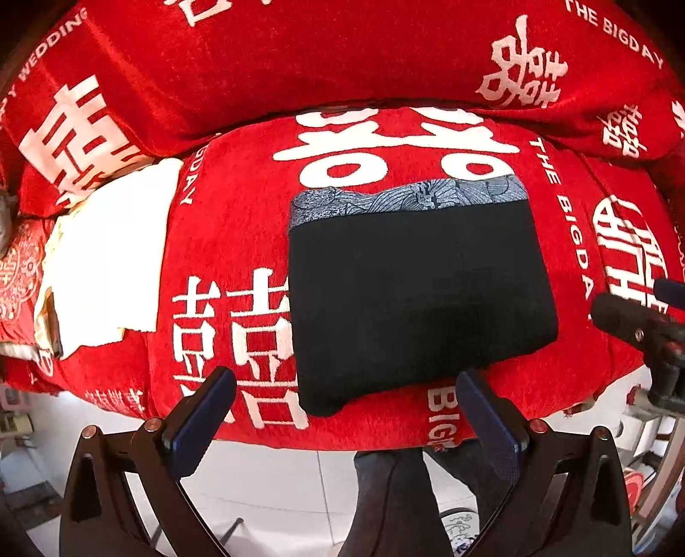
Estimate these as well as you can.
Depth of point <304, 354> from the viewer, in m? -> 0.235 metres
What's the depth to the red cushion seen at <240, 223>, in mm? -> 338 millimetres
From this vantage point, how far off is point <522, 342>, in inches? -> 8.4 inches
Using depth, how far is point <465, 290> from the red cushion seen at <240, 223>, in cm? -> 29.5 centimetres
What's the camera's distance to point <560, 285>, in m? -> 0.283 metres
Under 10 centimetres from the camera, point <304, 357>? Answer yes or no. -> No
